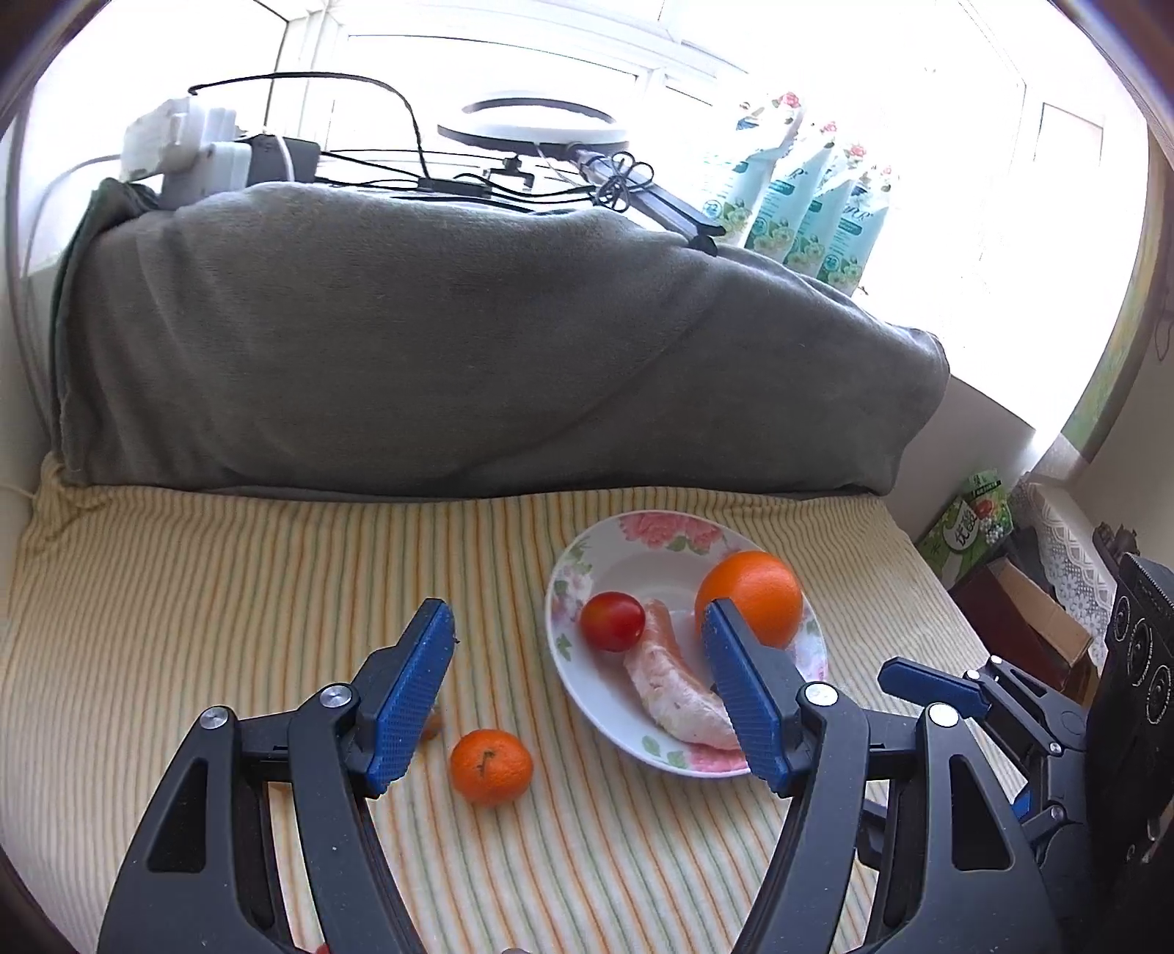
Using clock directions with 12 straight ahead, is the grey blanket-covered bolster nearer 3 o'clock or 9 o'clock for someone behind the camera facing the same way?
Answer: 9 o'clock
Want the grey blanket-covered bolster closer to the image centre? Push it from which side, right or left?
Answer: Left
